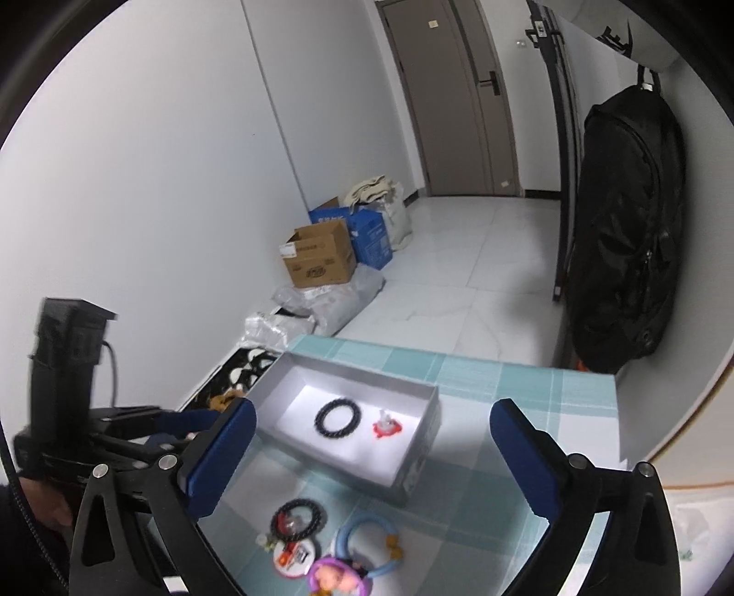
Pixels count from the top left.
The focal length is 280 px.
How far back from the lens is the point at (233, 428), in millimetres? 83 millimetres, roughly.
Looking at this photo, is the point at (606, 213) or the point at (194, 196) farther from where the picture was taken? The farther one is the point at (194, 196).
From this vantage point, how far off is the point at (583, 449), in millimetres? Depth: 185 millimetres.
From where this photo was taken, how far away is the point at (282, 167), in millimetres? 1110 millimetres, roughly.
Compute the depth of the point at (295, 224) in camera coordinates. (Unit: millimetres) The point at (295, 224) sits about 1245 millimetres away.
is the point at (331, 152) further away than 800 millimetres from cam yes
